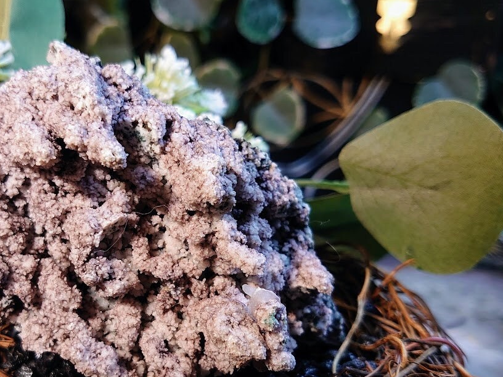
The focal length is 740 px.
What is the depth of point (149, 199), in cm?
13.2
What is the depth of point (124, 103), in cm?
12.9
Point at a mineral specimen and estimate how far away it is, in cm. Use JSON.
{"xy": [135, 235], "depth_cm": 13.2}
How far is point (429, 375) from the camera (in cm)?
13.6
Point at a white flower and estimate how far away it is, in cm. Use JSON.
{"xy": [177, 85], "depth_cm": 16.1}
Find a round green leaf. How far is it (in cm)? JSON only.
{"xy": [434, 183], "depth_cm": 14.3}
